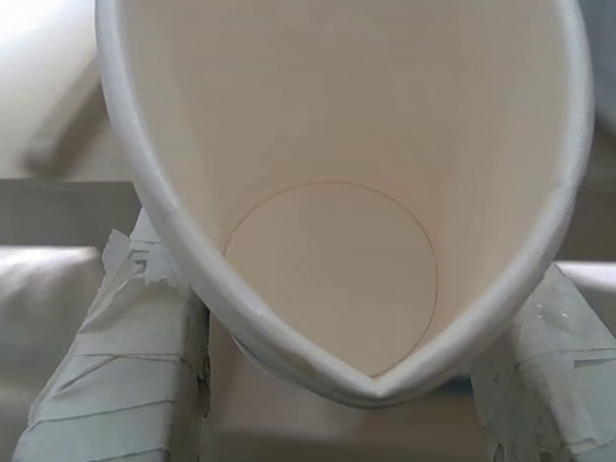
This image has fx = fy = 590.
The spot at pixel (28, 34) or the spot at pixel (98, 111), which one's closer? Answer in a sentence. In this photo, of the spot at pixel (98, 111) and the spot at pixel (28, 34), the one closer to the camera is the spot at pixel (98, 111).
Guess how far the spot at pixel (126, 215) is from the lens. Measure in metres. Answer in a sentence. In camera coordinates, the spot at pixel (126, 215) has a depth of 0.537 m.
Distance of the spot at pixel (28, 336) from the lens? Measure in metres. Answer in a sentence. Judging by eye, the spot at pixel (28, 336) is 0.961 m from the camera.
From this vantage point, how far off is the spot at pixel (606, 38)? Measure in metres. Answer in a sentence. Relative to the camera, the spot at pixel (606, 38) sits at a depth of 0.380 m.
